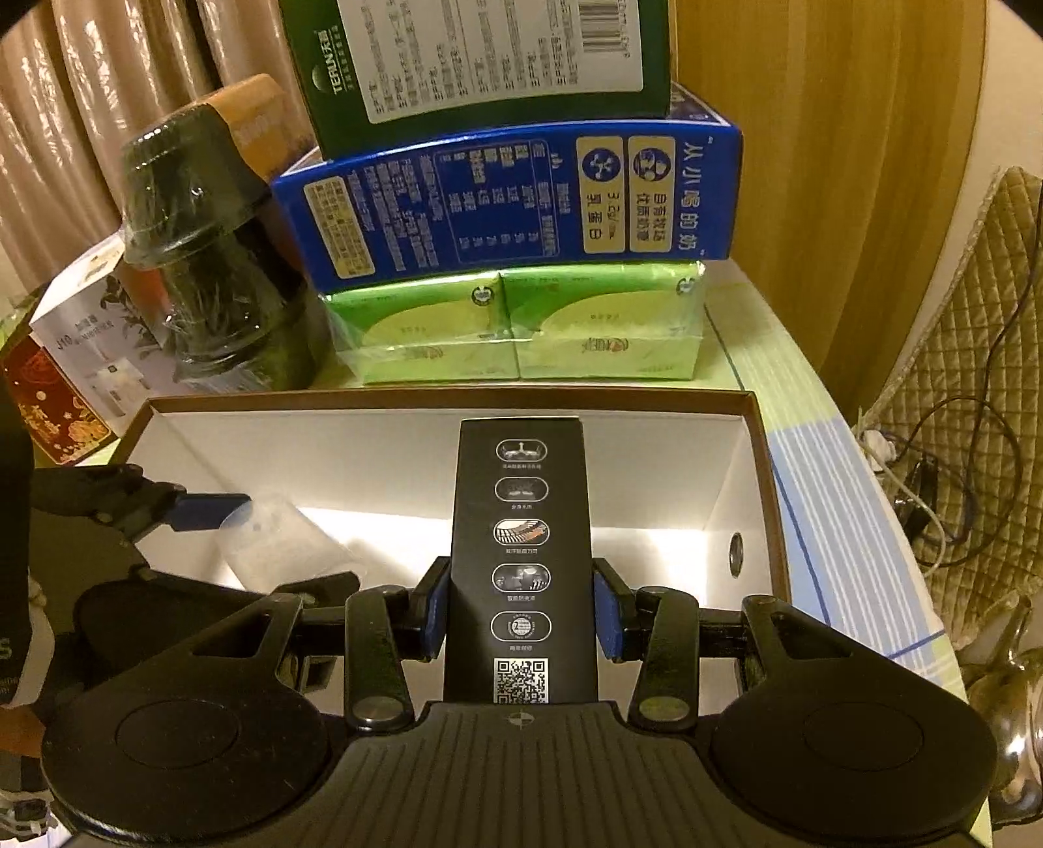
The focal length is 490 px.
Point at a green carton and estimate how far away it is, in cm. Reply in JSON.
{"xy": [482, 59], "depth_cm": 19.0}
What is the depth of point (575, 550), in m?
0.126
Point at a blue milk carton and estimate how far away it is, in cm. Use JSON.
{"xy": [509, 202], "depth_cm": 25.4}
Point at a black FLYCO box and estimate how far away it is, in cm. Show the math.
Position in the image: (521, 541)
Edge pixels: (452, 560), (590, 560)
Span in pixels = 590 - 452 = 138 px
True span ≈ 3.7 cm
Depth = focal length · true span / span in pixels = 490 · 3.7 / 138 = 13.1 cm
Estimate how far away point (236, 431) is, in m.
0.249
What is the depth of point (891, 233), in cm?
48.7
